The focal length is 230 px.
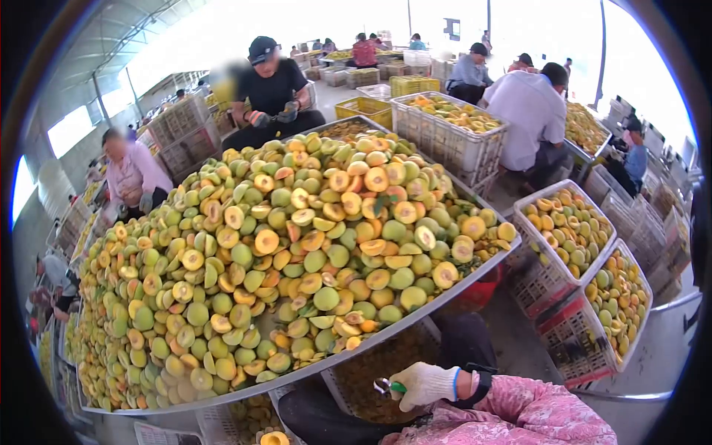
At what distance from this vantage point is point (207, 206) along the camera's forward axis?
0.599 metres

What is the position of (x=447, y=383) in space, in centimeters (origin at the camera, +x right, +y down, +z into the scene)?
(14.3, 24.4, 30.1)

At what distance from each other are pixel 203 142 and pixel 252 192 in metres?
1.413

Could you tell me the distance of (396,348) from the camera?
2.341 feet

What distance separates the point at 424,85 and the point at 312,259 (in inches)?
84.73

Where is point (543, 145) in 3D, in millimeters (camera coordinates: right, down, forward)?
(1244, -613, 1095)

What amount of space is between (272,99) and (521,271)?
1668 mm

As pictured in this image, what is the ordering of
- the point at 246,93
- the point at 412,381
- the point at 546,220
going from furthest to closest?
the point at 246,93 > the point at 546,220 > the point at 412,381

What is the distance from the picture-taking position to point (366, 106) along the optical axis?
204.0 centimetres

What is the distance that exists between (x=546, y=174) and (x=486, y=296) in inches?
45.99

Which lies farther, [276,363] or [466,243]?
[466,243]

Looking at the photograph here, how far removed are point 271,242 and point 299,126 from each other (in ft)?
2.891

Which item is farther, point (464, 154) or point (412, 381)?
point (464, 154)

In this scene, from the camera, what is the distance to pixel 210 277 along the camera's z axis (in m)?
0.486

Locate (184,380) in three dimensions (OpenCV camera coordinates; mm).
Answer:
(-436, 358, 345)

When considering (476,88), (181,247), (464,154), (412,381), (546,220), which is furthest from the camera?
(476,88)

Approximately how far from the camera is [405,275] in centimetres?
53.9

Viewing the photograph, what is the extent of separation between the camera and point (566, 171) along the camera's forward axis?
125.9cm

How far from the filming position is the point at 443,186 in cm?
71.1

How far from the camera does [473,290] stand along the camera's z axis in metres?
0.812

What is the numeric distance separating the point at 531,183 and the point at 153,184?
2.616 m

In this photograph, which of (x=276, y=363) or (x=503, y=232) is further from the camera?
(x=503, y=232)

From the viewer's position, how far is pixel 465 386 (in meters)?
0.287
